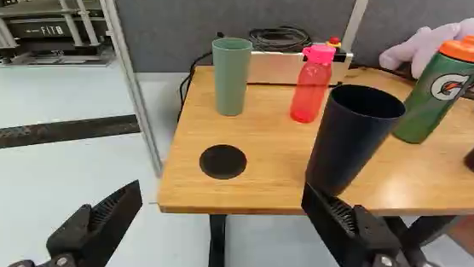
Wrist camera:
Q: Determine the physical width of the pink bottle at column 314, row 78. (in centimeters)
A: 6.2 centimeters.
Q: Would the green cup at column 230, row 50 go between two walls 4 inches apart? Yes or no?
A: Yes.
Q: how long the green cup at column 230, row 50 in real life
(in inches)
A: 7.1 inches.
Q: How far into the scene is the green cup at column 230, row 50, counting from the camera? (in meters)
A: 0.405 meters.
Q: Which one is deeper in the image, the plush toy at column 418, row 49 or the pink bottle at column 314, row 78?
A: The plush toy.
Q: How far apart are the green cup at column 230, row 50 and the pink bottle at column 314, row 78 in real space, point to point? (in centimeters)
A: 18.5 centimeters.
